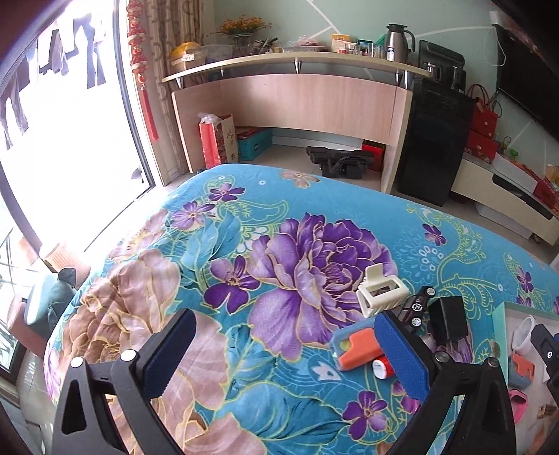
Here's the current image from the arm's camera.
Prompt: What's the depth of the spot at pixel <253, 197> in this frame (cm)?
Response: 35.9 centimeters

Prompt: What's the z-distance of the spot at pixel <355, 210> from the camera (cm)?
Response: 32.7 centimeters

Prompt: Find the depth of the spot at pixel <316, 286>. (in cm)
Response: 23.8 centimeters

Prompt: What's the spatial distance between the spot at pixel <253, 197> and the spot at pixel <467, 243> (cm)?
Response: 38.4 centimeters

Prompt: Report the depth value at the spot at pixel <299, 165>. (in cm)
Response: 133.2 centimeters

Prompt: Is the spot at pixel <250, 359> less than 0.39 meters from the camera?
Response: yep

